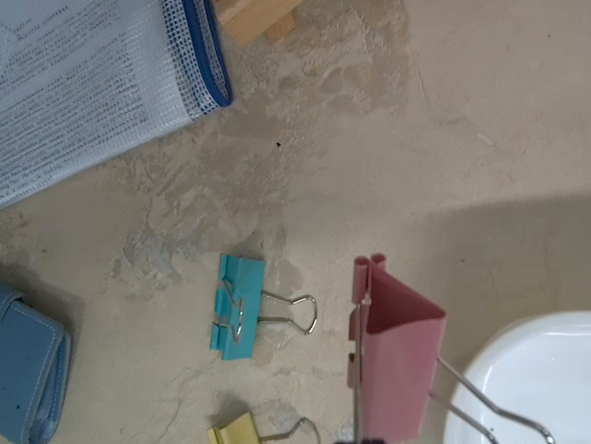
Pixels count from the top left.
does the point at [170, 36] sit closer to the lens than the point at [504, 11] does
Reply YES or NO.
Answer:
NO
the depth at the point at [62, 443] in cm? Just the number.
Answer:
28.1
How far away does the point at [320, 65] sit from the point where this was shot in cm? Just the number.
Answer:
23.0
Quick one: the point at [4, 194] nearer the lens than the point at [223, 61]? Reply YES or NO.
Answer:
NO
